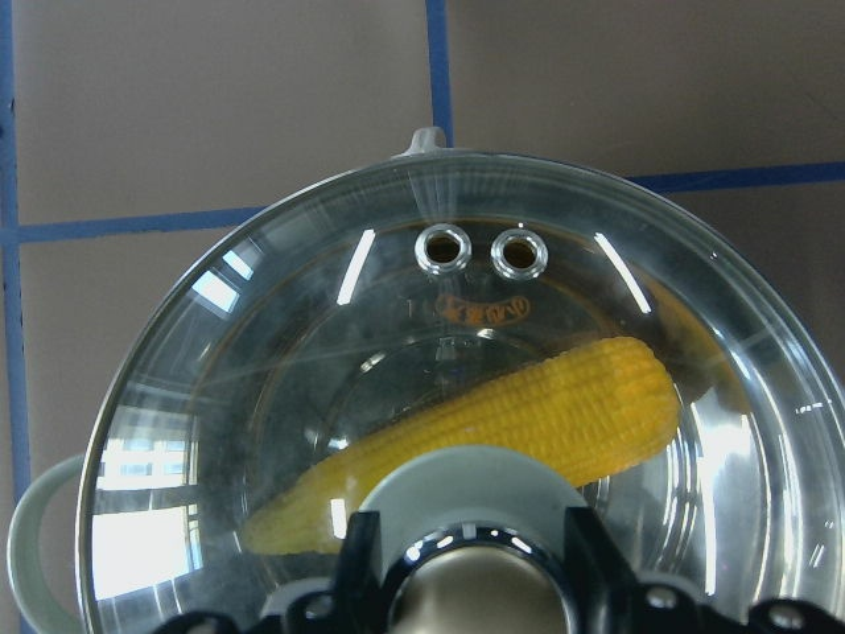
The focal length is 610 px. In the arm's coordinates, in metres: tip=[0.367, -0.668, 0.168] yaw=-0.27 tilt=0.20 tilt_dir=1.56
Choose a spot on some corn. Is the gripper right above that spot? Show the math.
Corn: pixel (590, 410)
Spot straight below the gripper: (471, 542)
Offset right in the picture ≈ 0.046 m
Offset up in the picture ≈ 0.030 m
Picture right, in the arm's axes = (cos(yaw), sin(yaw)) = (cos(-0.27), sin(-0.27)) = (0.964, -0.267)
Picture up, in the arm's axes = (-sin(yaw), cos(yaw)) = (0.267, 0.964)
Move = offset right * picture right + offset up * picture up = 0.046 * (0.964, -0.267) + 0.030 * (0.267, 0.964) = (0.052, 0.017) m
Target = tip + move = (0.367, -0.668) + (0.052, 0.017) = (0.419, -0.651) m
Length of the move = sqrt(0.052^2 + 0.017^2) = 0.055 m
Lined up (within 0.02 m)? 0.055 >= 0.02, so no
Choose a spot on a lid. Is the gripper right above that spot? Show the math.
Lid: pixel (412, 278)
Spot straight below the gripper: (471, 542)
Offset right in the picture ≈ -0.021 m
Offset up in the picture ≈ 0.083 m
Picture right, in the arm's axes = (cos(yaw), sin(yaw)) = (cos(-0.27), sin(-0.27)) = (0.964, -0.267)
Picture up, in the arm's axes = (-sin(yaw), cos(yaw)) = (0.267, 0.964)
Move = offset right * picture right + offset up * picture up = -0.021 * (0.964, -0.267) + 0.083 * (0.267, 0.964) = (0.002, 0.086) m
Target = tip + move = (0.367, -0.668) + (0.002, 0.086) = (0.369, -0.582) m
Length of the move = sqrt(0.002^2 + 0.086^2) = 0.086 m
Lined up (within 0.02 m)? 0.086 >= 0.02, so no
